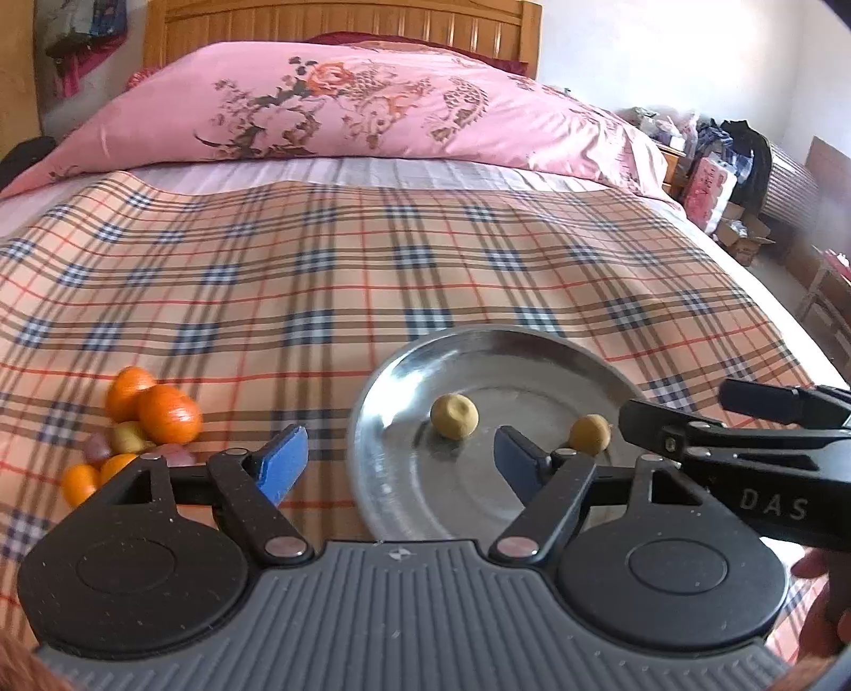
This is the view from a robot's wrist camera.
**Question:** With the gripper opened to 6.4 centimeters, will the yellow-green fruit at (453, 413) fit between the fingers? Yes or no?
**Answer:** Yes

